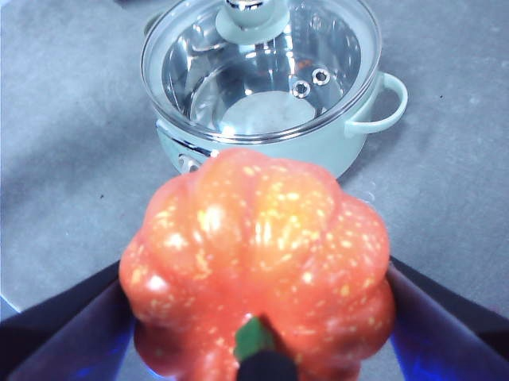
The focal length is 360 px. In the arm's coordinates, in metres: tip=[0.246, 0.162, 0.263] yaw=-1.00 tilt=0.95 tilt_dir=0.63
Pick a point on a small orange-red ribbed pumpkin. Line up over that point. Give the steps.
Small orange-red ribbed pumpkin: at (258, 269)
Spot straight below the gripper: (260, 258)
Offset right in the picture ≈ 0.002 m
Offset up in the picture ≈ -0.023 m
Picture right, in the arm's axes = (cos(yaw), sin(yaw)) = (cos(-1.00), sin(-1.00)) = (0.540, -0.841)
Picture up, in the arm's axes = (-sin(yaw), cos(yaw)) = (0.841, 0.540)
Move = offset right · picture right + offset up · picture up = 0.002 · (0.540, -0.841) + (-0.023) · (0.841, 0.540) = (-0.018, -0.014) m
Target = tip + move = (0.246, 0.162) + (-0.018, -0.014) = (0.228, 0.148) m
Length of the move = √((-0.018)² + (-0.014)²) = 0.023 m
Lined up before moving (within 0.02 m)? 0.023 ≥ 0.02, so no
